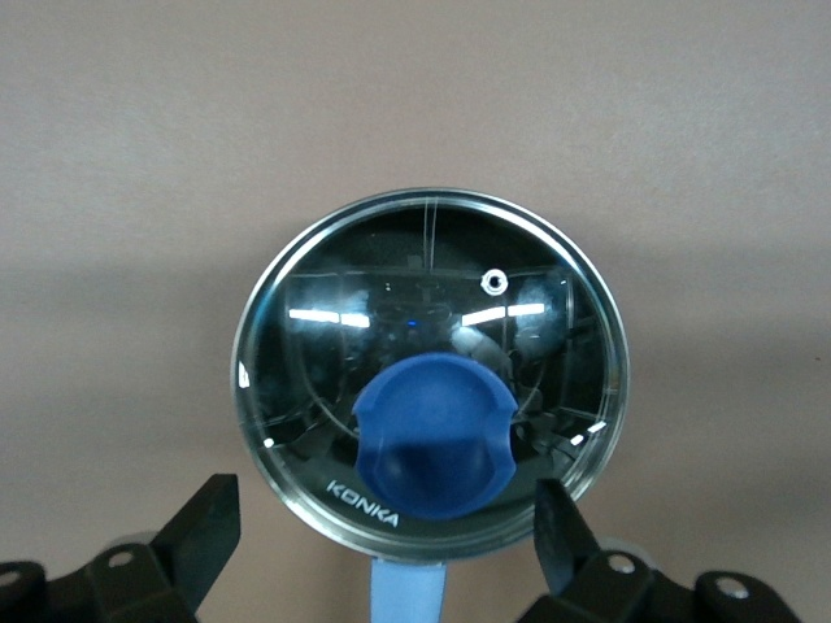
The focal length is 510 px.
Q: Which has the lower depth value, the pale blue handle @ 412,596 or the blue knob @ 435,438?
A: blue knob
